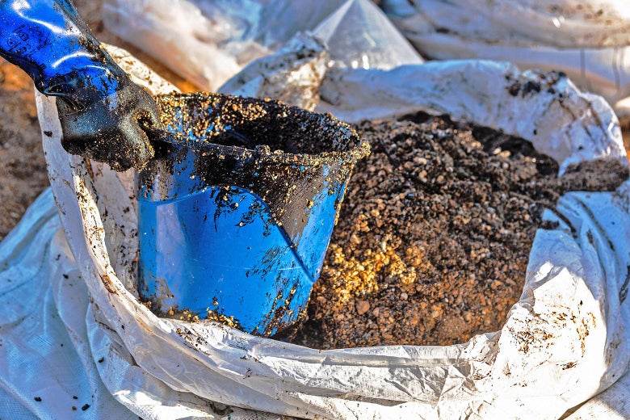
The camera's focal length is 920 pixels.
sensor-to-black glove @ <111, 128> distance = 1.093 m
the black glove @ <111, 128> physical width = 0.115 m
